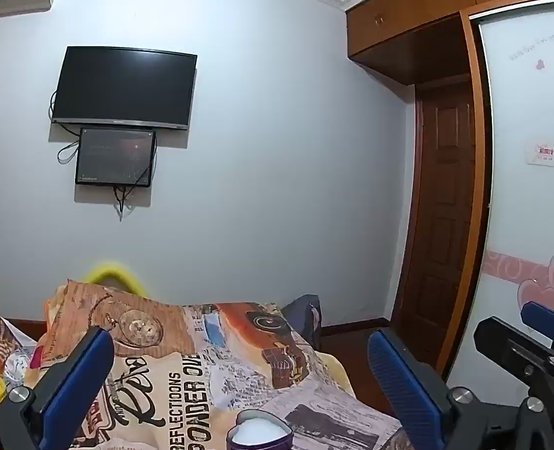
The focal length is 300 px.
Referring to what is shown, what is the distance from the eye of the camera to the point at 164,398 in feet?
1.484

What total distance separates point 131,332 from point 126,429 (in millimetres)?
389

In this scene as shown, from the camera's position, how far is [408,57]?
1.729 metres

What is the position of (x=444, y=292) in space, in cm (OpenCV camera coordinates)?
(119.4, 44.4, 186.6)

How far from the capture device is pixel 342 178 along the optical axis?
79.55 inches

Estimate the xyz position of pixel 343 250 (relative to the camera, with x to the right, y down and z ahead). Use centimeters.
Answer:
(46.6, 17.5, 209.3)

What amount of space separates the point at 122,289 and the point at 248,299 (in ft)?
2.482

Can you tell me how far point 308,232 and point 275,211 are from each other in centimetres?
27.4

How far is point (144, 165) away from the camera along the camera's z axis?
1383 millimetres

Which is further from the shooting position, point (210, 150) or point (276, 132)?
point (276, 132)

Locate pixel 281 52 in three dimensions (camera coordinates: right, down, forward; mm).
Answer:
(60, -1103, 1724)

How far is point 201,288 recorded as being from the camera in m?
1.663

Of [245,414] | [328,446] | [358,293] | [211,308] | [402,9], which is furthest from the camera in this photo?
[358,293]

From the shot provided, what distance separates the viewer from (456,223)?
1845mm

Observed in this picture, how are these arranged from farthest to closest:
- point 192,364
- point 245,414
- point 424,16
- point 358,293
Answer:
point 358,293
point 424,16
point 192,364
point 245,414

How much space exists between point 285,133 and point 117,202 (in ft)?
3.427

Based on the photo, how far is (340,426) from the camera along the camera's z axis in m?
0.433

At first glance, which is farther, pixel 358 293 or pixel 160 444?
pixel 358 293

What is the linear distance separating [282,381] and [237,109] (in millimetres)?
1459

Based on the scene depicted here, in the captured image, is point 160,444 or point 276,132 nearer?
point 160,444

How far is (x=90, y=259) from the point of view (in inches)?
53.71

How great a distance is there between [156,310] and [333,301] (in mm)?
1472

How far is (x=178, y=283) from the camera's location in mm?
1599
